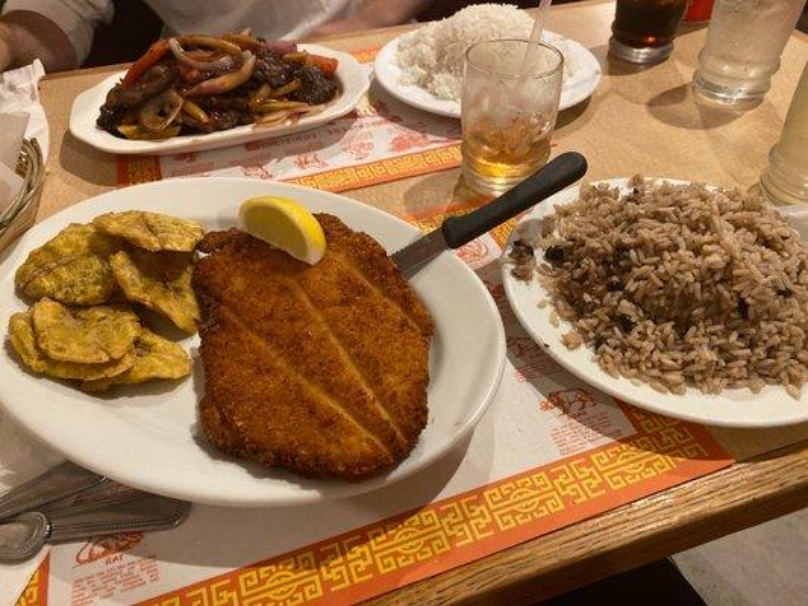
farther from camera (the glass of iced tea near (x=508, y=111) vs the white dinner plate near (x=623, y=388)): glass of iced tea
real length of the glass of iced tea near (x=508, y=111) (centimetres): 11.8
width of the glass of iced tea near (x=508, y=111) in scene (centimetres): 7.1
